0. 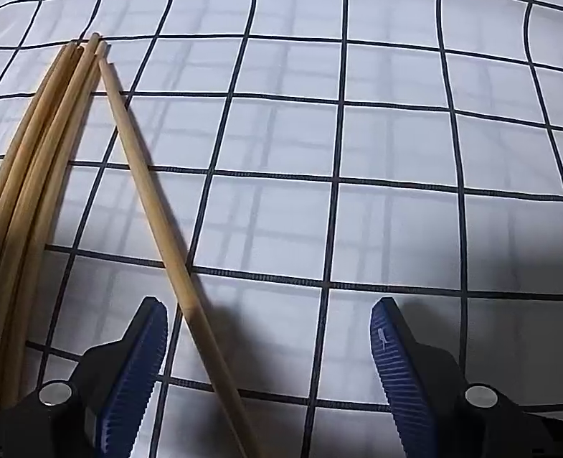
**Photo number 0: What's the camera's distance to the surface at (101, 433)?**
I'd say 7.0 cm.

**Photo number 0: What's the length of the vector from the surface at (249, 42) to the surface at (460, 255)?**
Estimated: 13.4 cm.

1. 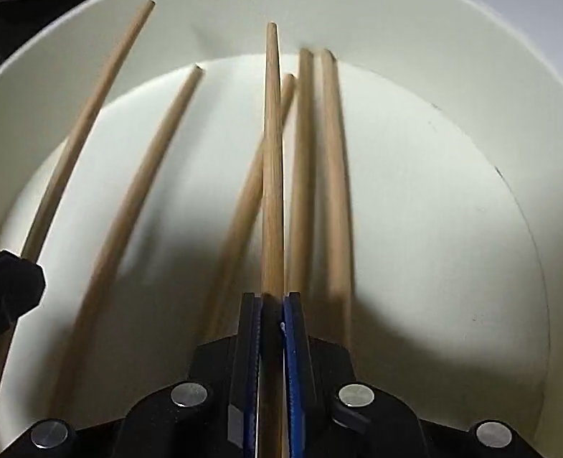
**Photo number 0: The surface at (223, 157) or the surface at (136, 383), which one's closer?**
The surface at (136, 383) is closest.

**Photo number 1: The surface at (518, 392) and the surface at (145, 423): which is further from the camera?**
That would be the surface at (518, 392).

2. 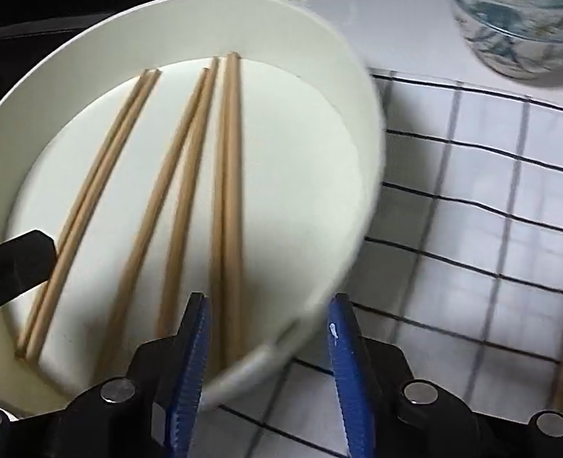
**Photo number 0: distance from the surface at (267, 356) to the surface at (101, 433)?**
Best guess: 7.1 cm.

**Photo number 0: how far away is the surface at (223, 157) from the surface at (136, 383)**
That's roughly 9.9 cm.

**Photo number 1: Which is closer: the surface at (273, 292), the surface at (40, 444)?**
The surface at (40, 444) is nearer the lens.

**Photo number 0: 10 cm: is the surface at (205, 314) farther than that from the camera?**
yep

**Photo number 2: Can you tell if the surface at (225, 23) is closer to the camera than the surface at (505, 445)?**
nope

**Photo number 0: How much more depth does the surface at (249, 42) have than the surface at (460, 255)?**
Just about 5.1 cm.

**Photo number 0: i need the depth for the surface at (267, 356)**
It's 13.5 cm away.

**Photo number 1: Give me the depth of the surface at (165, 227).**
Roughly 18.2 cm from the viewpoint.

